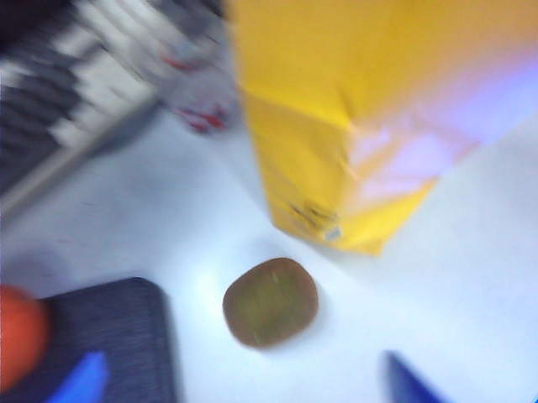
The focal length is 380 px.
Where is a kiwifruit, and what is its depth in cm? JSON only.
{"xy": [271, 303], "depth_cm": 27.4}
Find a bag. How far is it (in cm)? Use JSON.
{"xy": [361, 110], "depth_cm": 13.1}
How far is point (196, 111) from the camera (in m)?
0.36
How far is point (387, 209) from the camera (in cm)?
22.7
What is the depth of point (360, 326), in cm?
30.4
